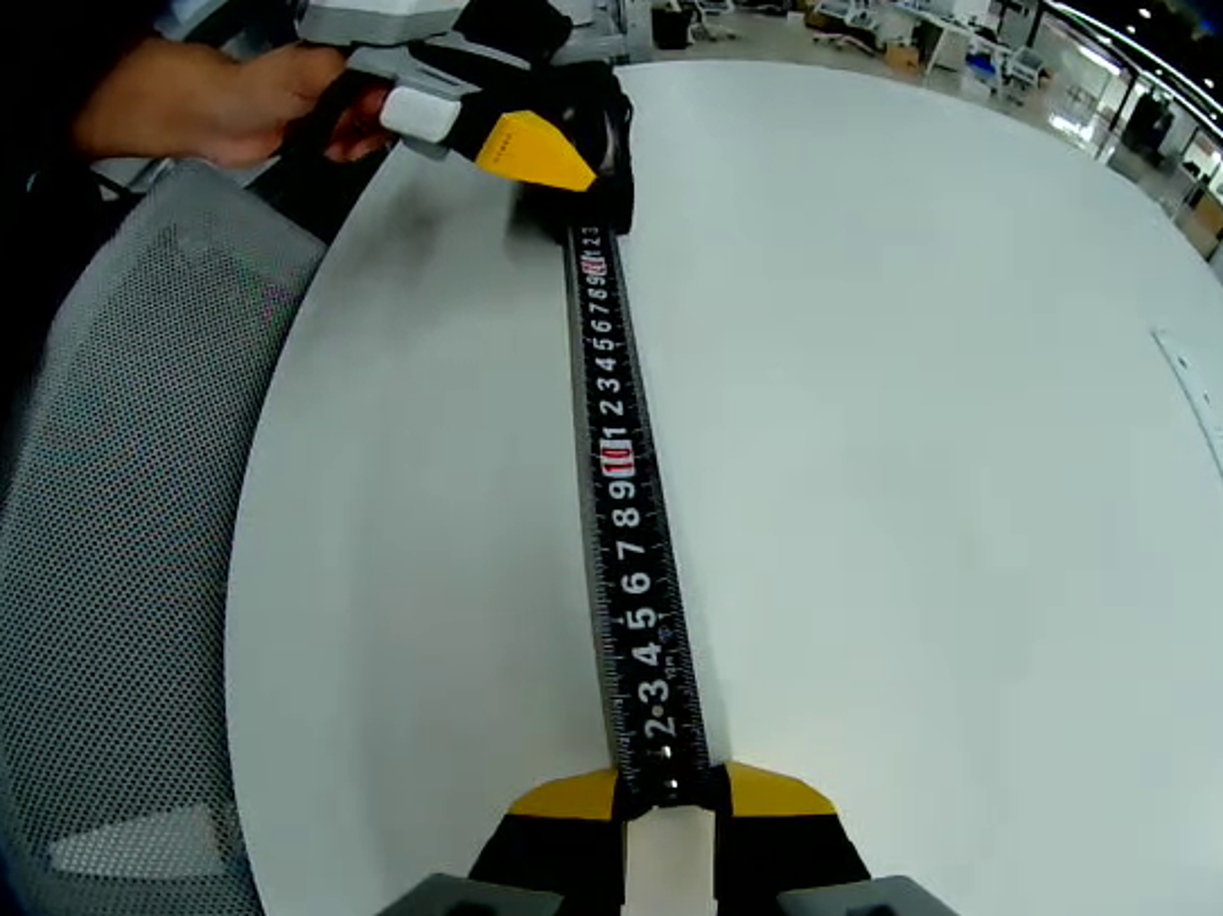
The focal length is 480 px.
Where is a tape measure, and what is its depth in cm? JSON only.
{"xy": [639, 628], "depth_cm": 11.6}
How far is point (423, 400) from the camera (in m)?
0.165
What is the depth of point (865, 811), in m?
0.116
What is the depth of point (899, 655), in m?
0.130
